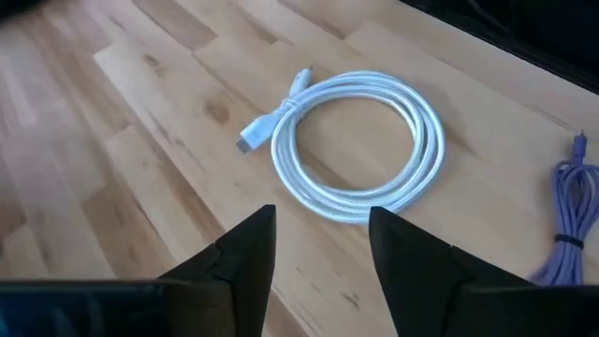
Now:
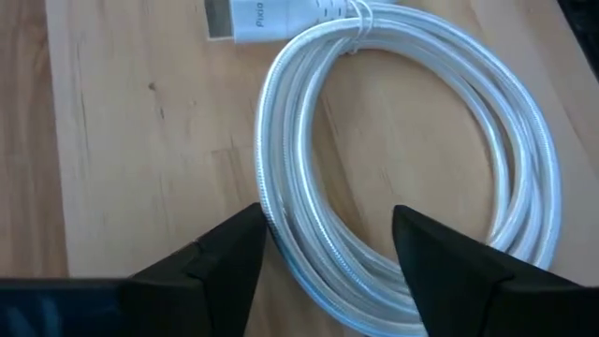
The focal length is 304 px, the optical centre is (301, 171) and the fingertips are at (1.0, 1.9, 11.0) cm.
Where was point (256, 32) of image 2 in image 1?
[259, 141]
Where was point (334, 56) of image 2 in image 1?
[294, 127]
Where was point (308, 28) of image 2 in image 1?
[276, 126]
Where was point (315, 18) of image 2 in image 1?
[277, 120]
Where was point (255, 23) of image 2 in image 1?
[256, 138]
